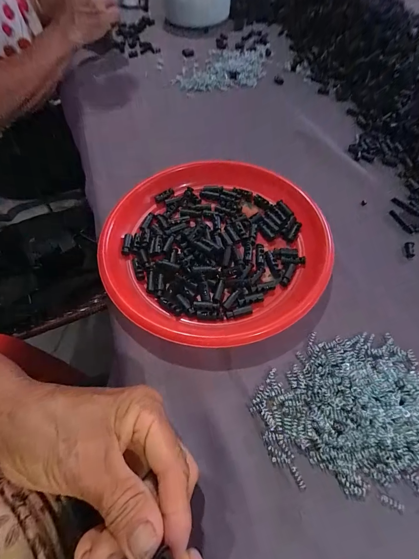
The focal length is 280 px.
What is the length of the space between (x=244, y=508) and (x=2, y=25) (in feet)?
2.353

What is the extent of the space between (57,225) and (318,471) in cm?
54.1

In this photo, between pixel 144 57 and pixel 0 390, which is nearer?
pixel 0 390

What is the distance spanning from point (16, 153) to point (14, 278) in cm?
27.1

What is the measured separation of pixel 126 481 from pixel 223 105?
1.956ft

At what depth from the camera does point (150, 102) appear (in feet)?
1.693

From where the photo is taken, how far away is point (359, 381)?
0.727 feet

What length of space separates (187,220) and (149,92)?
32.5 centimetres

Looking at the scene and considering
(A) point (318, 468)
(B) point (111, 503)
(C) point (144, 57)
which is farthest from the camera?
(C) point (144, 57)

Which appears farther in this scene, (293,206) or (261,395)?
(293,206)

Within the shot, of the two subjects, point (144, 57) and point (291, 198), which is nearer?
point (291, 198)

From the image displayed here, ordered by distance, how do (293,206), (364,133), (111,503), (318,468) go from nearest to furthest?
(111,503), (318,468), (293,206), (364,133)

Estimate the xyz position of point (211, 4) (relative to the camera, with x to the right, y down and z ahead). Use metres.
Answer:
(0.005, -0.639, 0.657)

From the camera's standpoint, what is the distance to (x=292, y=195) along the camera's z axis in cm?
32.0

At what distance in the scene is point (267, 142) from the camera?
69.0 centimetres

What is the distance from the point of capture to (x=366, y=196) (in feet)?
1.123

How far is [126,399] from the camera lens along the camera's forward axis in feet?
0.548

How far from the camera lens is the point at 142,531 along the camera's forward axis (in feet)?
0.445

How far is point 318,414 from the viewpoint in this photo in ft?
0.711

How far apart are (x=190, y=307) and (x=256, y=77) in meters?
0.467

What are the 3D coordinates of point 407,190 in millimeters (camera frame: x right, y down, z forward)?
(240, -109, 343)

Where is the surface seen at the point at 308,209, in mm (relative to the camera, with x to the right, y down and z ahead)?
(107, -75, 304)

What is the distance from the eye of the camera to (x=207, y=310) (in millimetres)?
262
